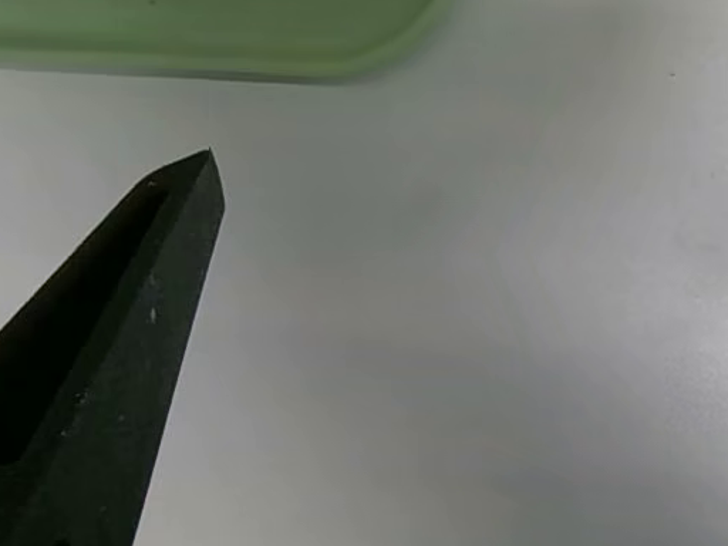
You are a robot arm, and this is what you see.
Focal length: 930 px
**Camera-to-point (121,303) range? Answer in inches.**
Roughly 4 inches

**From the camera, how far is point (152,293)? Answer in inches.**
Roughly 4 inches

**distance from point (121,303) to point (225,435)? Answer in inches.**
Roughly 7 inches

**How far away does point (31,523) sit from the point where this was shot? Answer in inches.**
Roughly 3 inches

